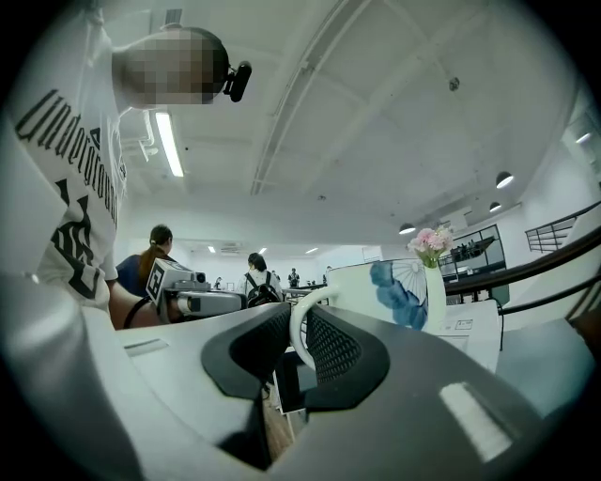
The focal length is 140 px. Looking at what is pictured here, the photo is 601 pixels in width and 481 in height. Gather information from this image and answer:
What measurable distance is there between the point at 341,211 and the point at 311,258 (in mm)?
2534

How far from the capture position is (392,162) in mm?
2964

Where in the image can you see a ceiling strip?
[168,141]

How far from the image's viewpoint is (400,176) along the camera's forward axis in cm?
340.5

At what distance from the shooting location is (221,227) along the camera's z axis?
3.02 metres

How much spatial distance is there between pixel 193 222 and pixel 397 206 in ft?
21.04

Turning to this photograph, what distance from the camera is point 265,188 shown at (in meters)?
3.49

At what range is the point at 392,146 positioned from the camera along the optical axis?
248.7 centimetres

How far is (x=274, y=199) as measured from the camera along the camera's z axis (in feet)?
11.98

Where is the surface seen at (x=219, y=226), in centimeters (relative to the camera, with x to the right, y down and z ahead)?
(-190.5, -21.4, 300.7)

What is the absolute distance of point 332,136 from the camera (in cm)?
232.5

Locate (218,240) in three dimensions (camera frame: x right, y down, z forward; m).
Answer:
(-1.904, 0.089, 2.969)

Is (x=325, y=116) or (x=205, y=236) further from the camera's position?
(x=205, y=236)

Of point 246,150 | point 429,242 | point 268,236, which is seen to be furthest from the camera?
point 268,236

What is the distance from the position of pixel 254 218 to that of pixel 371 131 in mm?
3191

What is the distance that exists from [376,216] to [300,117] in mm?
4308

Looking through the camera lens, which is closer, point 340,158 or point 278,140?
point 278,140

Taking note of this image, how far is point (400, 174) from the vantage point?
3.32 m
